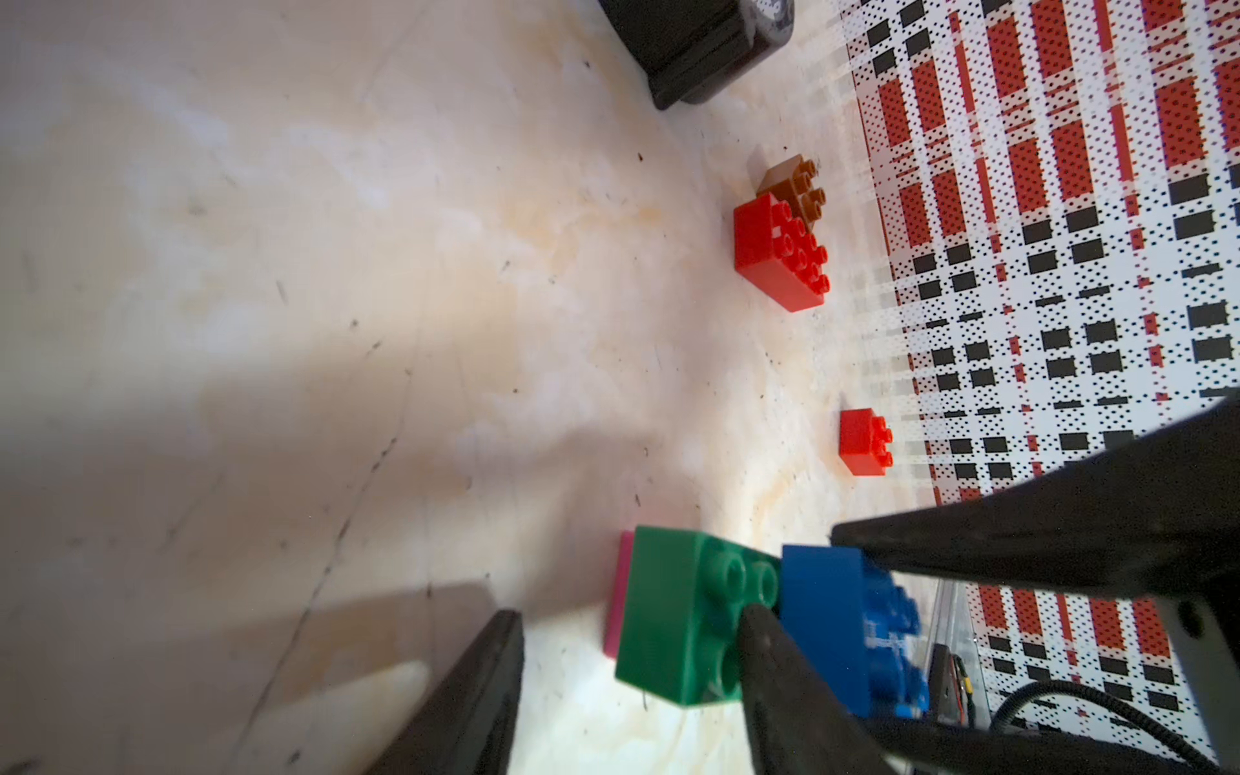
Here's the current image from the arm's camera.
Guess the length of the red block at 781,259. Report lengths in centimeters. Number only. 6.8
Which one's nearer, the black clock at 695,41 or the red block at 781,259? black clock
Please tell me the depth of the green block at 695,577 as seen from the camera. Report lengths in centimeters. Number only. 9.6
